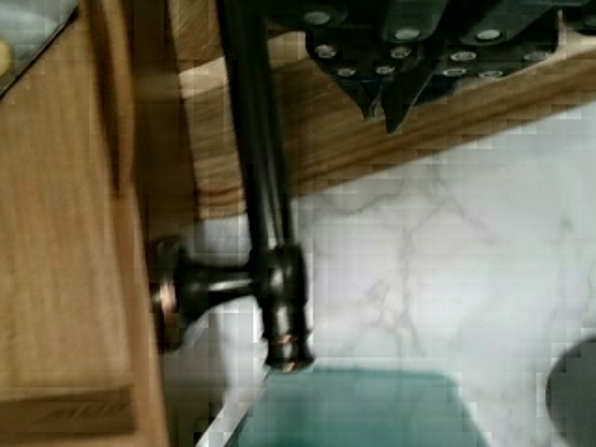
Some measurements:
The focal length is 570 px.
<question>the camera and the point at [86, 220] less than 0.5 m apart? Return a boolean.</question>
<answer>True</answer>
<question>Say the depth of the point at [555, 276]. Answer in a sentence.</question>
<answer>The point at [555, 276] sits about 0.327 m away.</answer>
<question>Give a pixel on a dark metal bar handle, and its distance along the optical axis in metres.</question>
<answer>[261, 176], 0.264 m</answer>
